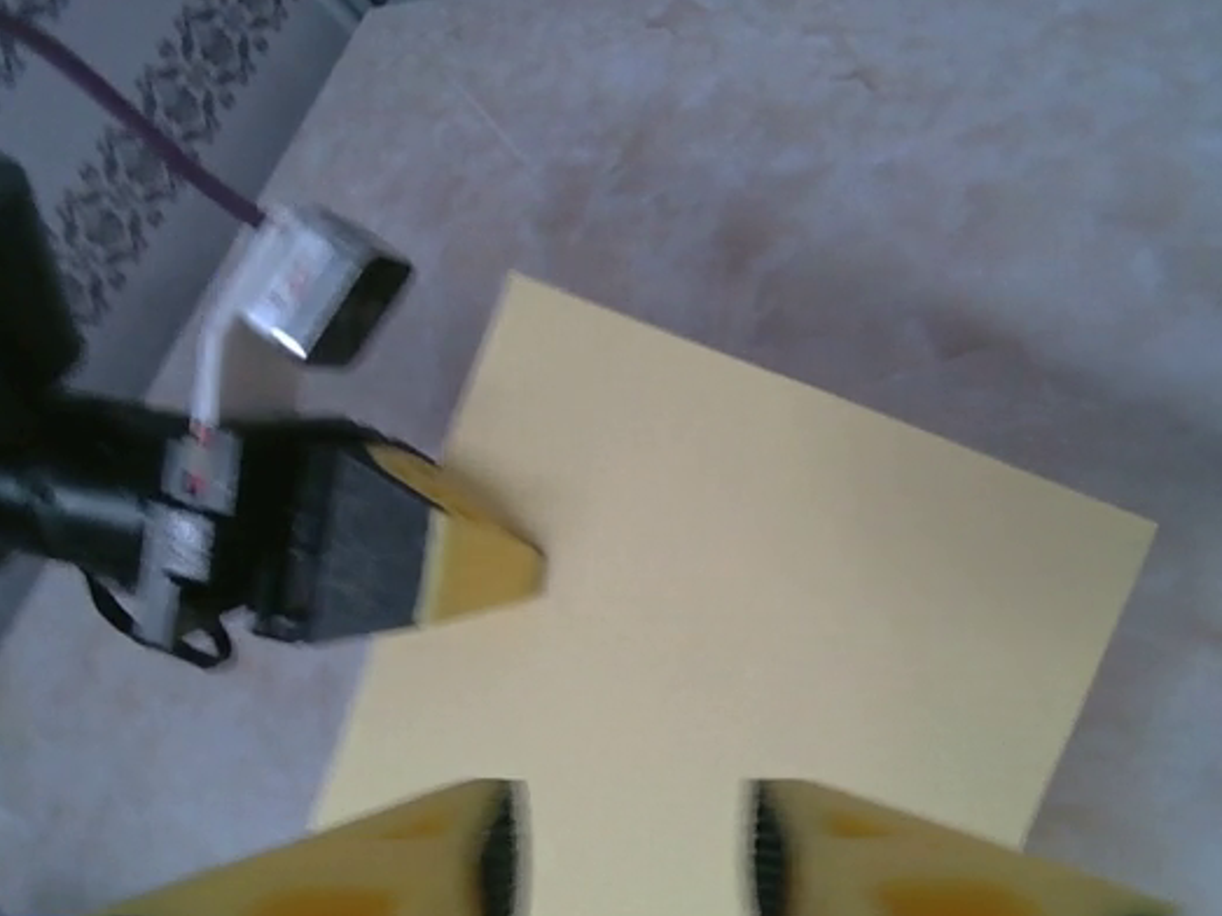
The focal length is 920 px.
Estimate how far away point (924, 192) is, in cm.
40.7
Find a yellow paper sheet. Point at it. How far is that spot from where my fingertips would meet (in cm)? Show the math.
Where the fingertips would meet: at (637, 822), depth ≈ 9.3 cm
Yellow paper sheet: at (800, 587), depth ≈ 24.7 cm
Ahead = object depth − fingertip depth = 24.7 − 9.3 = 15.4 cm
Right of the fingertips ≈ 4.5 cm
Down from the fingertips ≈ -0.5 cm
Total distance = √(ahead² + right² + down²) = √(15.4² + 4.5² + (-0.5)²) = 16.1 cm
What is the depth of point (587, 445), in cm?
27.7
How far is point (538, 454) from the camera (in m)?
0.283
